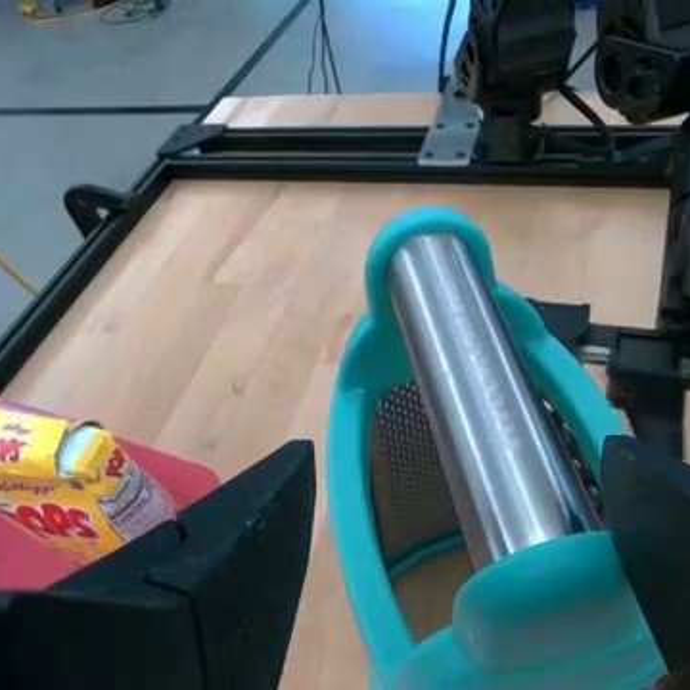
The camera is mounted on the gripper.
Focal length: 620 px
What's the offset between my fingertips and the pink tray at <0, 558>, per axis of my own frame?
About 10.4 inches left, 8.0 inches down and 8.9 inches forward.
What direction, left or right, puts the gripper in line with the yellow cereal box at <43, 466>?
Easy: left.
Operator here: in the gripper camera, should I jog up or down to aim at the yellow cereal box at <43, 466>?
Head down to aim at the yellow cereal box at <43, 466>.
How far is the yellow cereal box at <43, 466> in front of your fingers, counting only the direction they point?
5.7 inches.
